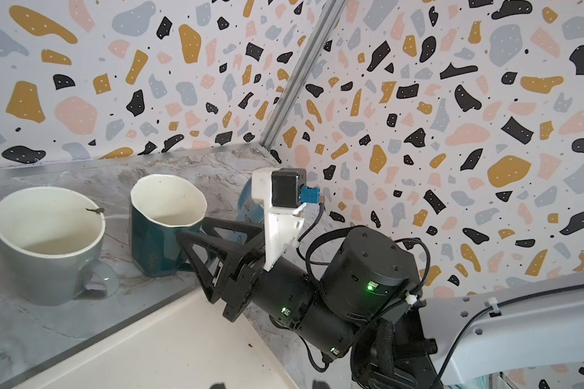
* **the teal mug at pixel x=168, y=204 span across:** 7.8 cm
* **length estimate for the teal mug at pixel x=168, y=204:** 12.2 cm
